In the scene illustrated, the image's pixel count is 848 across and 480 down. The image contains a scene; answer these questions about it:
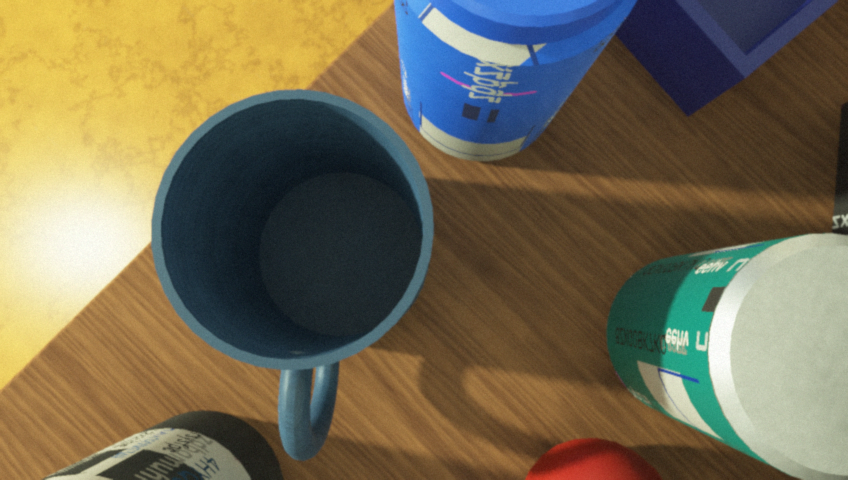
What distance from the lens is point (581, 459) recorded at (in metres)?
0.240

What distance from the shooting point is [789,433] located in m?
0.175

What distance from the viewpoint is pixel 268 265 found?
28.5cm

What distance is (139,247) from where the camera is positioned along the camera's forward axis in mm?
1053

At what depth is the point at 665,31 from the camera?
0.871 ft

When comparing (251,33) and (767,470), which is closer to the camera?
(767,470)

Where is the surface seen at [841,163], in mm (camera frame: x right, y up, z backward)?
(199, 36, -290)

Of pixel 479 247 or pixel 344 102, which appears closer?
pixel 344 102

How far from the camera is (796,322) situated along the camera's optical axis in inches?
7.00

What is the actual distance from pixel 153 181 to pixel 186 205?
96.0cm

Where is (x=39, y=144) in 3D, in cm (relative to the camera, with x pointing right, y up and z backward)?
(-67.5, 16.8, -107.0)

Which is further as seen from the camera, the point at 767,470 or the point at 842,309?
the point at 767,470

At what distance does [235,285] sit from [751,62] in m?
0.223

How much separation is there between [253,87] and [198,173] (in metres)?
0.949

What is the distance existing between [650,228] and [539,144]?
0.218ft

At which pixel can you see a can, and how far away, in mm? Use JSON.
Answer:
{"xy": [745, 348], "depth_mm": 177}

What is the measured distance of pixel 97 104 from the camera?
107.7cm

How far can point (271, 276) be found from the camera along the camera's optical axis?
11.20 inches
